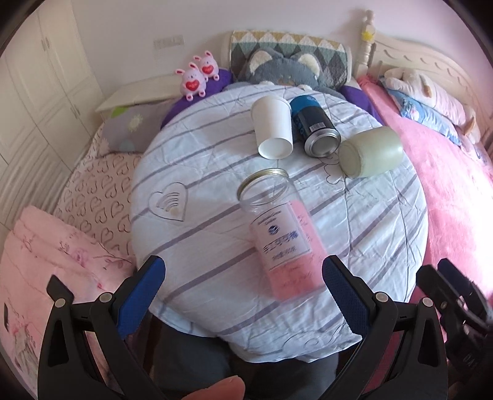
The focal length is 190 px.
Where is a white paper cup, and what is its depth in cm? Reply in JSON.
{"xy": [273, 129], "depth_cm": 26.2}
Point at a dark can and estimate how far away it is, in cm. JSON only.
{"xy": [314, 129], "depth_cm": 25.7}
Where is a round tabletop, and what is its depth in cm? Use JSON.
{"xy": [190, 172], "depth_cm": 28.8}
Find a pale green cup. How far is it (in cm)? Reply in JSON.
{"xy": [370, 152], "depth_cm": 22.5}
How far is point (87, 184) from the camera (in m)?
0.89
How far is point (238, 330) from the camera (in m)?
0.18
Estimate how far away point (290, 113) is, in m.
0.29
